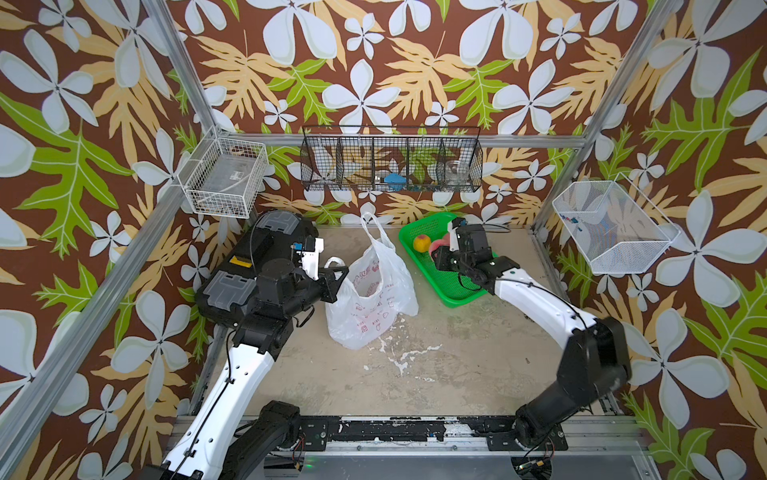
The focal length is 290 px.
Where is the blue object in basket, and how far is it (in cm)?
(395, 181), 96.6 cm
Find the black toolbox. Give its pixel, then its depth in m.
(278, 233), 0.969 m
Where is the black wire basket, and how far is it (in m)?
(356, 158), 0.987 m
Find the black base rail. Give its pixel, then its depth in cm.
(498, 433), 75.5 cm
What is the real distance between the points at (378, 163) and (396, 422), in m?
0.794
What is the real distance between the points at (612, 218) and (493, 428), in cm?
68.5
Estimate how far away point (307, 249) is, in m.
0.611
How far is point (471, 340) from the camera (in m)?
0.929
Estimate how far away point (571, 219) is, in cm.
90.9
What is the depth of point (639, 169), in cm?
76.0
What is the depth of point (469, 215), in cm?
123.4
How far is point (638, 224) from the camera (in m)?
0.761
